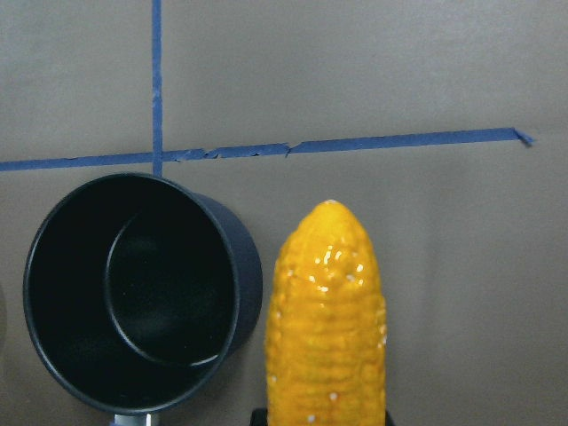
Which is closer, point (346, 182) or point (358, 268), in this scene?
point (358, 268)

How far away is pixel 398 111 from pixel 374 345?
10.26 inches

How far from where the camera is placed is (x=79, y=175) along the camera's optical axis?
41.6cm

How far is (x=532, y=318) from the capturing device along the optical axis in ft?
1.04

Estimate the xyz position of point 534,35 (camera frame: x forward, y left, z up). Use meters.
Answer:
(0.327, -0.200, 0.141)

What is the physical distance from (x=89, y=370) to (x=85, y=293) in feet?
0.25

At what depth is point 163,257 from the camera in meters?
0.39

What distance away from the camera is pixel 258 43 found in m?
0.38

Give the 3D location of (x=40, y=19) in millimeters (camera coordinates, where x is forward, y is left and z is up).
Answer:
(439, 263, 207)

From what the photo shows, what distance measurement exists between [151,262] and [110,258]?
0.139ft

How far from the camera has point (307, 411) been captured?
0.12m

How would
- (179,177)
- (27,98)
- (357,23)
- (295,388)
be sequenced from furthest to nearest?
(27,98), (179,177), (357,23), (295,388)

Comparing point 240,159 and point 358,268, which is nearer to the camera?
point 358,268

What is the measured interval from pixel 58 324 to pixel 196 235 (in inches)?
5.30

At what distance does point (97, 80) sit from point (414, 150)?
32.0 centimetres

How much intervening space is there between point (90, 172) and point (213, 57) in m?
0.17

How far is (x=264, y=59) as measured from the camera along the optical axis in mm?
378

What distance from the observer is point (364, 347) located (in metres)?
0.13

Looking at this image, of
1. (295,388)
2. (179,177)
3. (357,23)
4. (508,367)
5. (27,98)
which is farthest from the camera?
(27,98)

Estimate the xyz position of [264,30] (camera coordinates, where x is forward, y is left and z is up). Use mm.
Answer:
(379, 19, 167)

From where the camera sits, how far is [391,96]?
0.35 metres

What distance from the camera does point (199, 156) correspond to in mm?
388

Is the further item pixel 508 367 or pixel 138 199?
pixel 138 199
